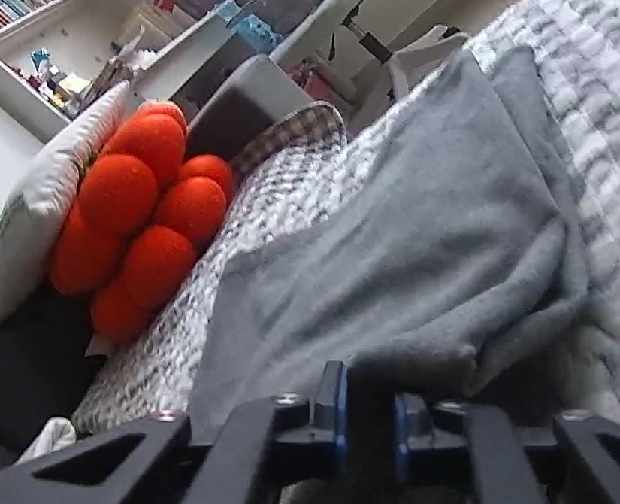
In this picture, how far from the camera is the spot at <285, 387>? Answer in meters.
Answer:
Close to 0.284 m.
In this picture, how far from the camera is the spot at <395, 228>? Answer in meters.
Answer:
Close to 0.283 m.
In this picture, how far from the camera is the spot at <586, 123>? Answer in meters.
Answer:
Close to 0.232 m.
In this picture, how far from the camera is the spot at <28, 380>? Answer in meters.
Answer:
Close to 0.937 m.
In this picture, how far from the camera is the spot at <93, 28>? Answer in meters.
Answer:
Close to 2.148 m.
